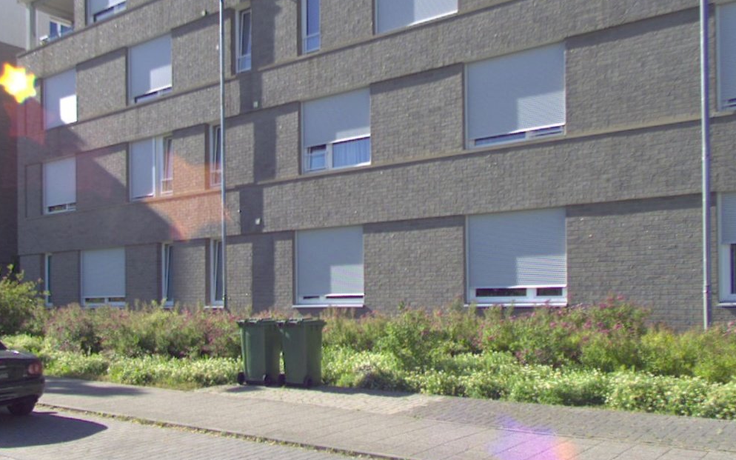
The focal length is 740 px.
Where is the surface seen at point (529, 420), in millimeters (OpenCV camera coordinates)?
(1789, 2080, 8480)

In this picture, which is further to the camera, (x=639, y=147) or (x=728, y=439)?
(x=639, y=147)

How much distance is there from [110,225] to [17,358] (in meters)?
14.1

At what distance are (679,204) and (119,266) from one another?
606 inches

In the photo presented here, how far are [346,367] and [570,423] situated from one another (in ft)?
14.8

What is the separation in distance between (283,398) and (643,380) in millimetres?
4580

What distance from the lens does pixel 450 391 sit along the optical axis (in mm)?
10568

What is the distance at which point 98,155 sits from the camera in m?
22.6

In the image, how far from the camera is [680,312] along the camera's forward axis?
13443mm

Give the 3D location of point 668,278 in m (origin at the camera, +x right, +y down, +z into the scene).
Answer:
(5.10, 0.84, 13.59)

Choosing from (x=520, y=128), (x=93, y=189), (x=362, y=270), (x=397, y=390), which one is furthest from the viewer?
(x=93, y=189)

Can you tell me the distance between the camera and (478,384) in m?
10.5

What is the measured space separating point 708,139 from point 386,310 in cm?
684

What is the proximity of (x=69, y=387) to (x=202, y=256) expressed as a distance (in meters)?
8.66

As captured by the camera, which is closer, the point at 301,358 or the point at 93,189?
the point at 301,358

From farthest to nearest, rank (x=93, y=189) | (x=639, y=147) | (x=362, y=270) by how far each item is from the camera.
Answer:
(x=93, y=189), (x=362, y=270), (x=639, y=147)

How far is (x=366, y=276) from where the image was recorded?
665 inches

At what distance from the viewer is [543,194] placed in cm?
1481

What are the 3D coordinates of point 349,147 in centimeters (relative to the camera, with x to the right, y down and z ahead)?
(-48, -192, 1801)

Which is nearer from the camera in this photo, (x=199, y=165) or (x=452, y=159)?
(x=452, y=159)

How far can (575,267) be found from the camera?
14423mm

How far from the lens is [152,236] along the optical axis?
20.8 metres

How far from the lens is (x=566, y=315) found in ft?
42.9
